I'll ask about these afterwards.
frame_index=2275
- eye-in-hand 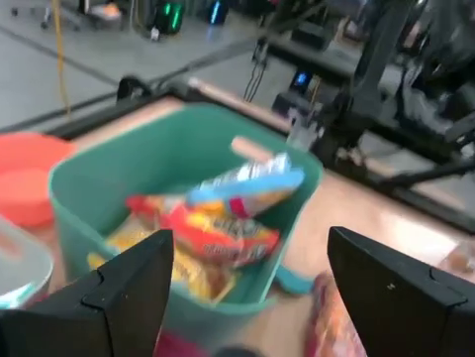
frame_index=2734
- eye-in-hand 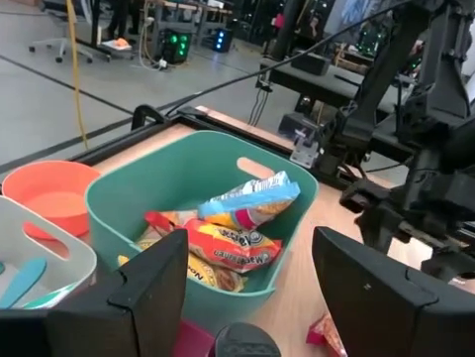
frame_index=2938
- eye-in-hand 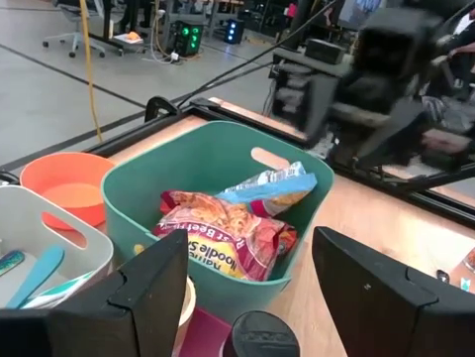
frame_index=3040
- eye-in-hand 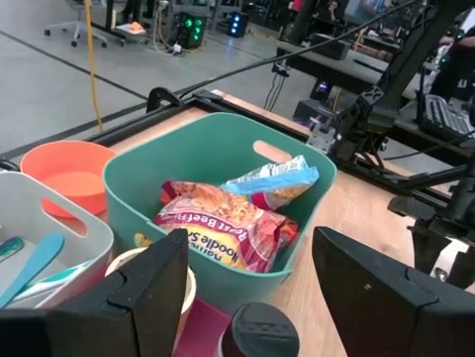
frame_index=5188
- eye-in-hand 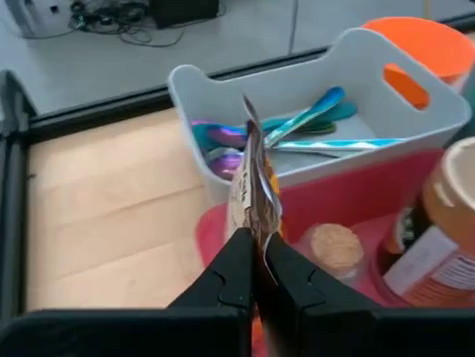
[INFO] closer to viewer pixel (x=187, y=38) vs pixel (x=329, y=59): Pixel (x=329, y=59)
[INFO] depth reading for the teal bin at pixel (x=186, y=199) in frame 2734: 19.0 inches
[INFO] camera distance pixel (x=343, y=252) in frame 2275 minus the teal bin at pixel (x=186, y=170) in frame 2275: -13.7 inches
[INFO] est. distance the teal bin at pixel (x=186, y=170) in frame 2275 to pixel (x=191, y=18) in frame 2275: 229.6 inches
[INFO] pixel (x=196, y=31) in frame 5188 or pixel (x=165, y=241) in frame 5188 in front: Pixel (x=165, y=241) in frame 5188
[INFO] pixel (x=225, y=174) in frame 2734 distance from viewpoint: 19.3 inches
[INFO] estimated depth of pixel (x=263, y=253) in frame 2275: 14.0 inches
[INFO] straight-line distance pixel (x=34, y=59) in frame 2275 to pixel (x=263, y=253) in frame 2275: 118.2 inches
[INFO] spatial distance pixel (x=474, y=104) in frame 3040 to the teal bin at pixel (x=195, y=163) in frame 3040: 14.5 inches
